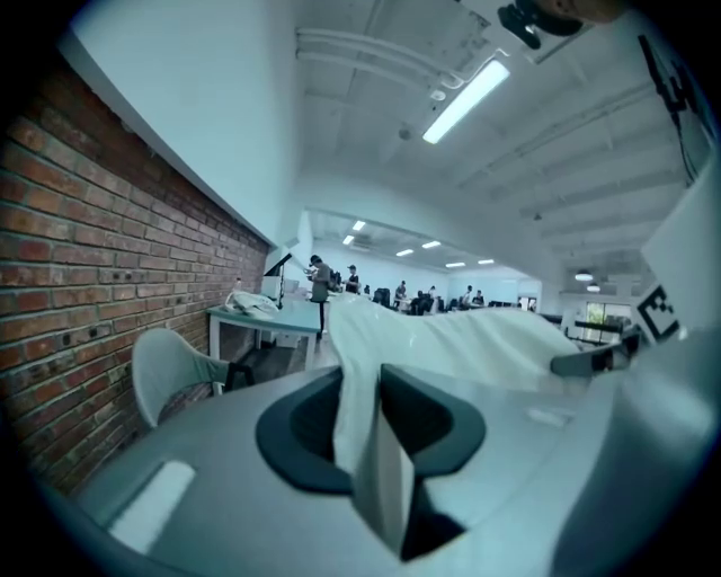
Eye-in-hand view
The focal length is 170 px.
(1) Of the two, point x=478, y=296 and point x=297, y=167, which one is farther back?
Solution: Point x=478, y=296 is more distant.
(2) 1.1 metres: is point x=350, y=178 farther than that from the camera? True or false?
Solution: True.
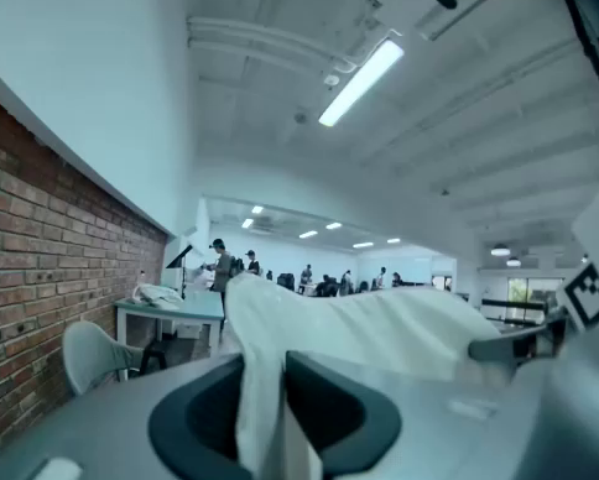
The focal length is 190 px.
(3) Of the two, point x=288, y=244 and point x=281, y=182, which one is farther back?
Solution: Point x=288, y=244 is more distant.
(4) 5 metres: is point x=390, y=105 farther than that from the camera? True or false?
Solution: False.
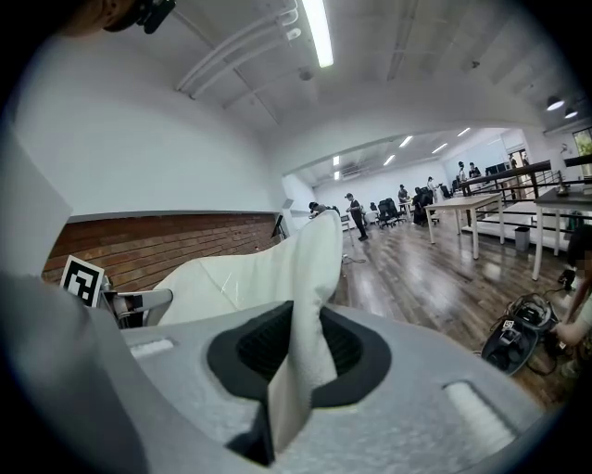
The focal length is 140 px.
(5) Of the two, point x=352, y=117 and point x=375, y=160, which one is farther back?
Solution: Point x=375, y=160 is more distant.
(6) 0.04 metres: is point x=290, y=348 farther than that from the camera? True or false?
Solution: True.
